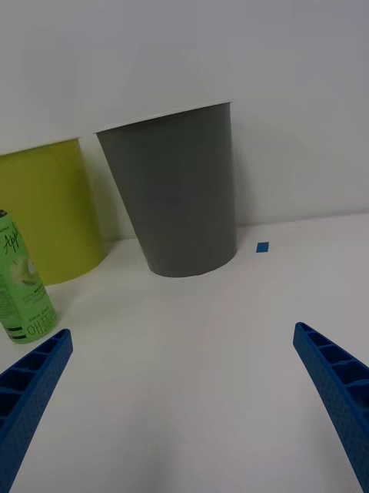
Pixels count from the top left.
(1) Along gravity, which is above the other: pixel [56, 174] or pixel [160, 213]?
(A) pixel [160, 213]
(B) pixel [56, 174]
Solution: (B) pixel [56, 174]
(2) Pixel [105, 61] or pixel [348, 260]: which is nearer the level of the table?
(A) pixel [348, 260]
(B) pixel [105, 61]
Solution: (A) pixel [348, 260]
